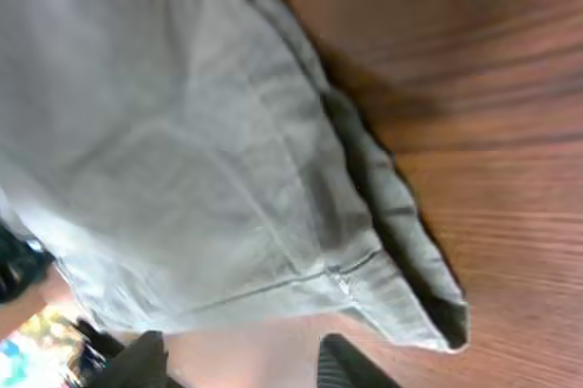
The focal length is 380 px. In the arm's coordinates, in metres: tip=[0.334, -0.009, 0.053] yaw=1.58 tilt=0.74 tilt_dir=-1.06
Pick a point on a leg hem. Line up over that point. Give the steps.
Leg hem: pixel (399, 236)
Going straight down, the gripper lands at: (355, 215)
Error right in the picture ≈ 0.015 m
Error up in the picture ≈ -0.004 m
Picture right, in the arm's axes = (cos(yaw), sin(yaw)) = (cos(1.58), sin(1.58)) = (-0.009, 1.000)
Picture up, in the arm's axes = (-sin(yaw), cos(yaw)) = (-1.000, -0.009)
Move = error right × picture right + error up × picture up = 0.015 × (-0.009, 1.000) + (-0.004) × (-1.000, -0.009) = (0.004, 0.015) m
New position = tip + move = (0.334, -0.009) + (0.004, 0.015) = (0.338, 0.006) m
Distance to move = √(0.004² + 0.015²) = 0.016 m
Lined up already (within 0.02 m)? 0.016 < 0.02, so yes
